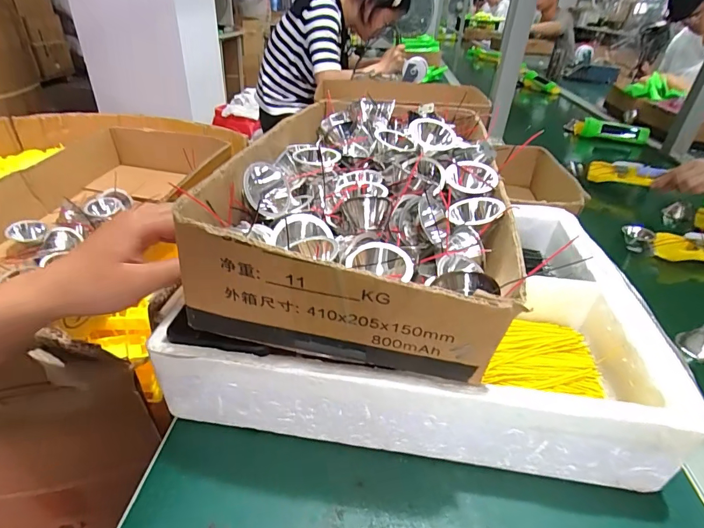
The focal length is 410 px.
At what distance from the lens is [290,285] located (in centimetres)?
24.0

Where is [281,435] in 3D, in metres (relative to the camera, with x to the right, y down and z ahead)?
(-0.056, 0.137, 0.319)

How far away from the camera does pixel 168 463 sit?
299mm

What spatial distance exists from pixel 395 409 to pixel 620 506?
0.174 meters

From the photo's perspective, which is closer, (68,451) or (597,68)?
(68,451)

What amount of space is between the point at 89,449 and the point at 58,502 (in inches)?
4.00

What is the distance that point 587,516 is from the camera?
27.8 centimetres

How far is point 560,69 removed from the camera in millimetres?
1715

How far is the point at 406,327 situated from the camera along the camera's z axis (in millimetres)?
244

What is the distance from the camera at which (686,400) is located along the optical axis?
0.882ft

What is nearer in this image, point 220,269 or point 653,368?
point 220,269

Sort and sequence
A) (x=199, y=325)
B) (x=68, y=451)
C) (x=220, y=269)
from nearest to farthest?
(x=220, y=269)
(x=199, y=325)
(x=68, y=451)

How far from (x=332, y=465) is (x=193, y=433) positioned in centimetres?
11.4

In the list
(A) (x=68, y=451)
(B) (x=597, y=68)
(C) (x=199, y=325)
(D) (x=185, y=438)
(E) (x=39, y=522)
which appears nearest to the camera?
(C) (x=199, y=325)

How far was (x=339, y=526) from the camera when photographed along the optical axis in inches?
10.52

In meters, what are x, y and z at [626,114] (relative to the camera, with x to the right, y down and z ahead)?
(0.772, -0.419, 1.152)

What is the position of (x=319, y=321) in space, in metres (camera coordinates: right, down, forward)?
(-0.021, 0.037, 0.256)

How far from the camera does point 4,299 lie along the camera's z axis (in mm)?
272

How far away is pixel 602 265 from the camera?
0.404 metres

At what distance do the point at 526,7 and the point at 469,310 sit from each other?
2.768 ft

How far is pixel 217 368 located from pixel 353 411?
0.331 feet

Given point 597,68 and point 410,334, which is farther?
point 597,68

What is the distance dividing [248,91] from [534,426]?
82.83 inches
